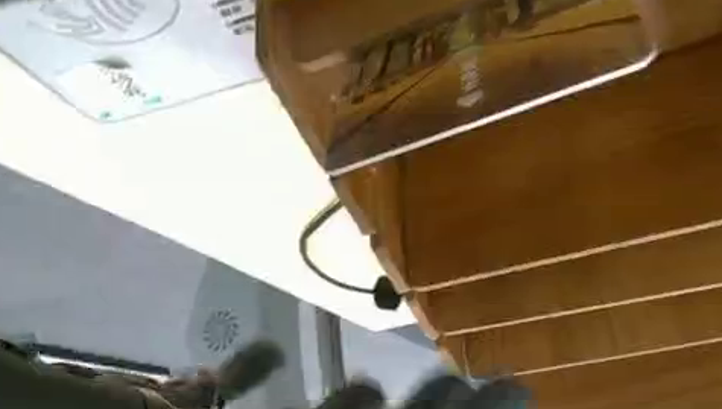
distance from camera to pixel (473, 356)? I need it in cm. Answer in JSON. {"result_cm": 22.2}
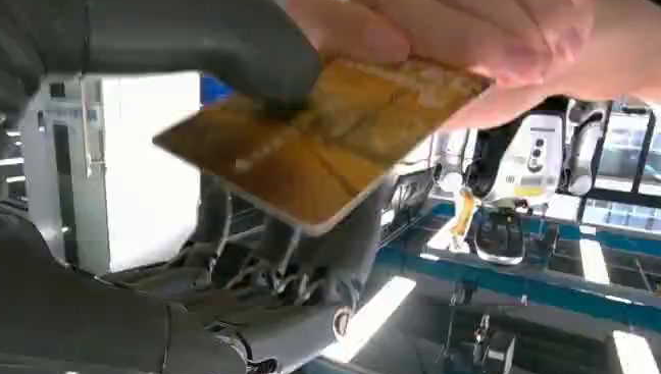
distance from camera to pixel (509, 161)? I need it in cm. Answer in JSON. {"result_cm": 177.6}
